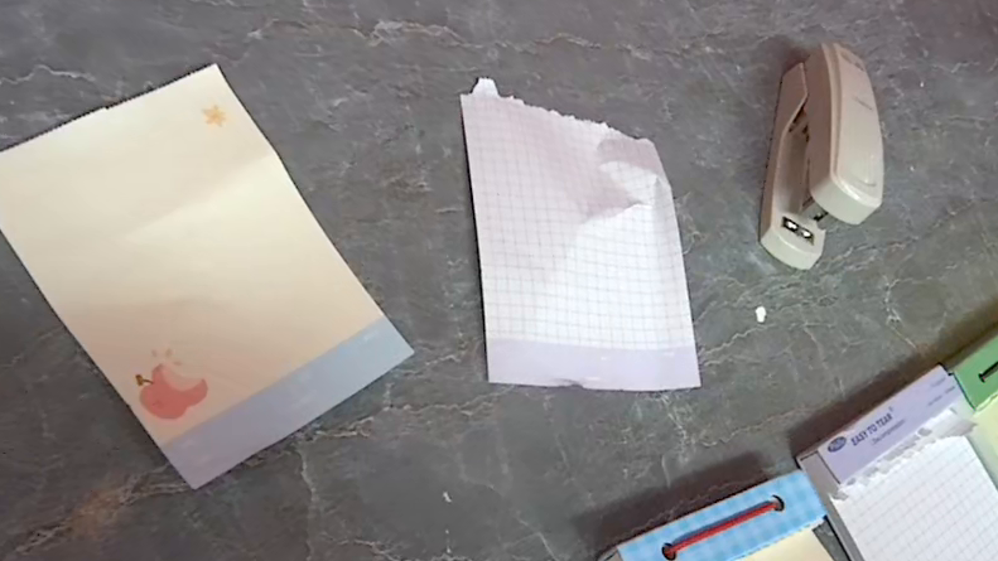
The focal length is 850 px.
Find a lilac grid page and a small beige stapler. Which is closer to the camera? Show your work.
Lilac grid page: at (582, 261), depth ≈ 33.8 cm
Small beige stapler: at (825, 124), depth ≈ 37.3 cm
Compare the depths: 33.8 < 37.3
Answer: lilac grid page
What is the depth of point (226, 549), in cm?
25.8
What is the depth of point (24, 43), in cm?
28.8
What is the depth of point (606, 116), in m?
0.379
